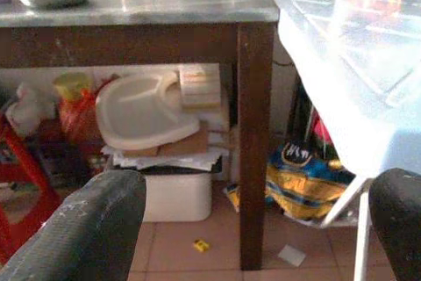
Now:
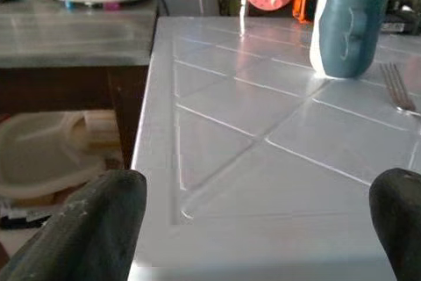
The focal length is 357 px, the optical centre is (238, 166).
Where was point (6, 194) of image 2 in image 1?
[117, 146]
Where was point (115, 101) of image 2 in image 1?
[241, 56]
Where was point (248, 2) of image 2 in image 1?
out of view
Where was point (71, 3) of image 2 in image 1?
out of view
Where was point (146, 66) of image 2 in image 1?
[275, 22]
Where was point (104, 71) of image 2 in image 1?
[238, 27]
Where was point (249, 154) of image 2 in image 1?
[416, 75]
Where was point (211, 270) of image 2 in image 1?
out of view
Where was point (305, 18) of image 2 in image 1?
out of view
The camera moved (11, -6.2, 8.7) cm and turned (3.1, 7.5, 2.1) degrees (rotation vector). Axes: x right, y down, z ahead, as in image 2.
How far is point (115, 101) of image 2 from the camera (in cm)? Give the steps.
Same point in image 1: (241, 56)
Lens distortion: small
With the camera's turn undone = (241, 56) rotated by (-3.1, -7.5, -2.1) degrees = (191, 77)
Parallax in x = 191 - 115 = 76 px
Pixels from centre = 191 - 238 = -47 px
Depth = (focal length × move right - pixels from centre × move ahead) / parallax = (357 × 11 - (-47) × 8.7) / 76 = (3927 - (-408.9)) / 76 = 4335.9 / 76 = 57.1 cm
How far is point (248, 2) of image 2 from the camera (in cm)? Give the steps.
Same point in image 1: out of view, so can't triangulate
Depth ≈ 81.5 cm
